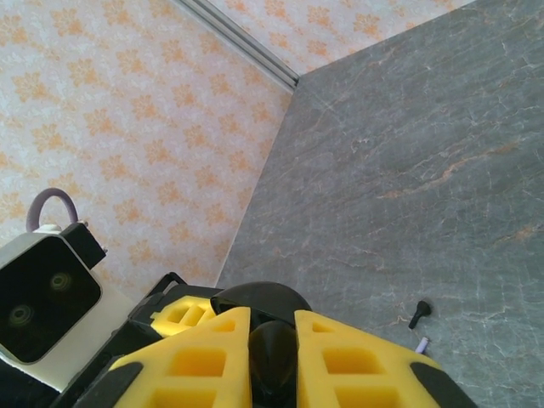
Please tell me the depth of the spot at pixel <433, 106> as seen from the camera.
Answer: 18.0 inches
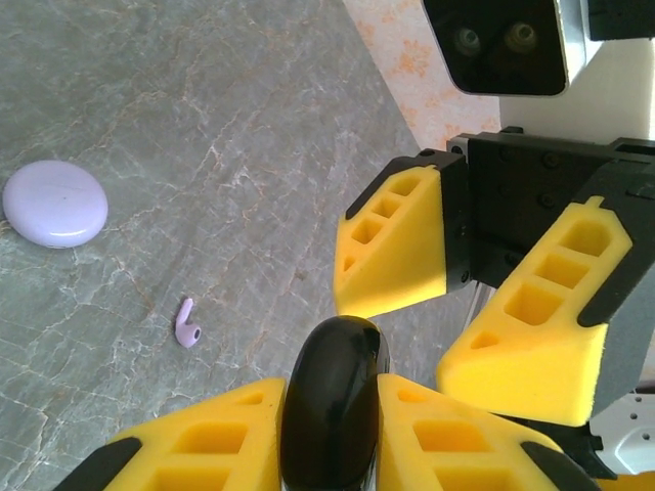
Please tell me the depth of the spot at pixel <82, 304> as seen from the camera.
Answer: 9.0 inches
